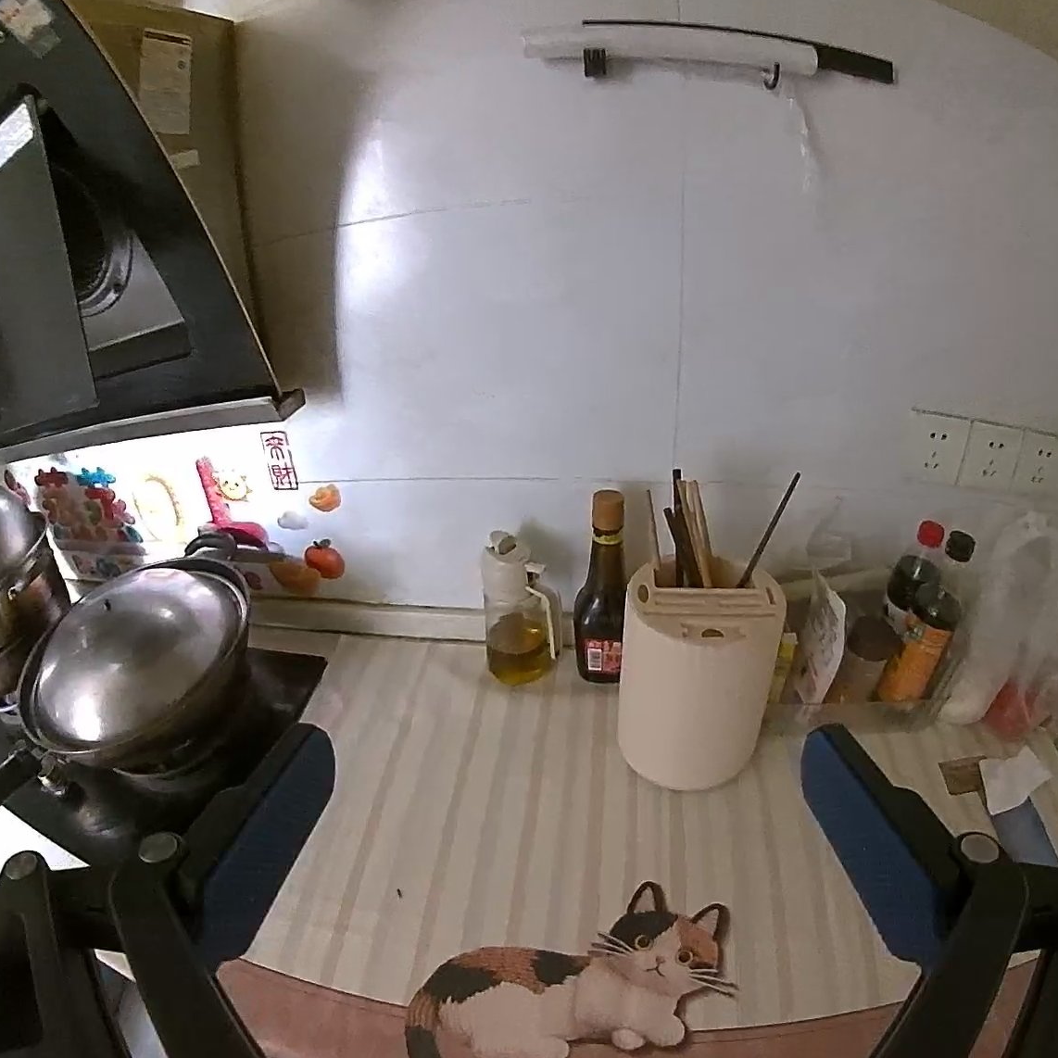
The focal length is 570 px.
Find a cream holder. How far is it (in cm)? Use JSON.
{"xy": [695, 683], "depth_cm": 45.5}
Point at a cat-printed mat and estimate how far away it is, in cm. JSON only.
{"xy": [579, 979], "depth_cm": 38.1}
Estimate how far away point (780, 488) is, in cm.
58.2
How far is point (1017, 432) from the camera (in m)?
0.493
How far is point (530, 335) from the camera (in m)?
0.516
